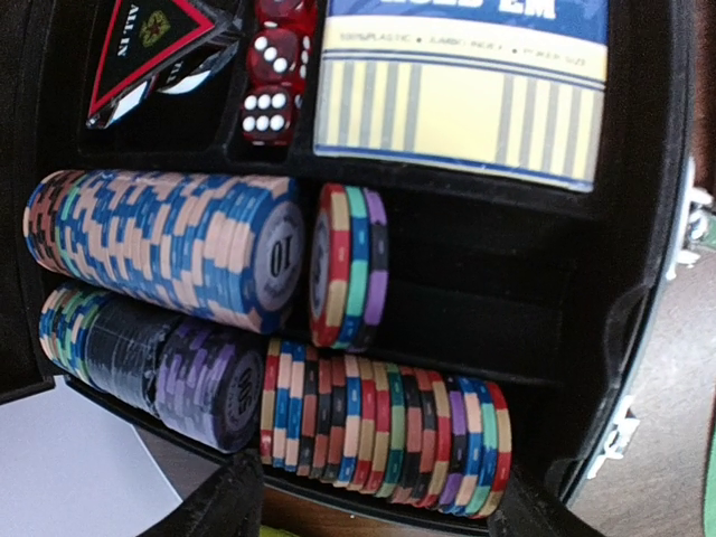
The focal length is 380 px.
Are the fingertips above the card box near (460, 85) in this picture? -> no
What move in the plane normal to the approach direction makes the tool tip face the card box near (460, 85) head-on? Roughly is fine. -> 2 cm right and 9 cm up
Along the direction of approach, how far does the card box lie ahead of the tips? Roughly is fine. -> 2 cm
